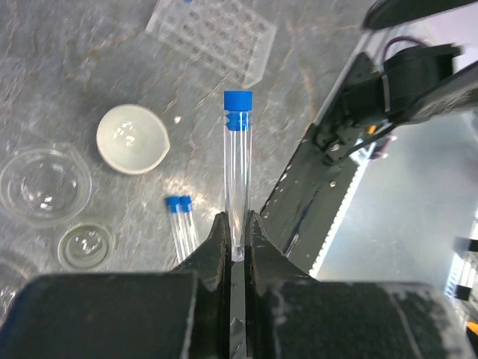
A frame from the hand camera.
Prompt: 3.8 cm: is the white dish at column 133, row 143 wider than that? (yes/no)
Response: Yes.

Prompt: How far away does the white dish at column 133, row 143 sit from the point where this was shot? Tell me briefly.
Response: It's about 28.5 cm away.

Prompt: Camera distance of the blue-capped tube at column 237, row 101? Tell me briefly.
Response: Close to 12.3 cm.

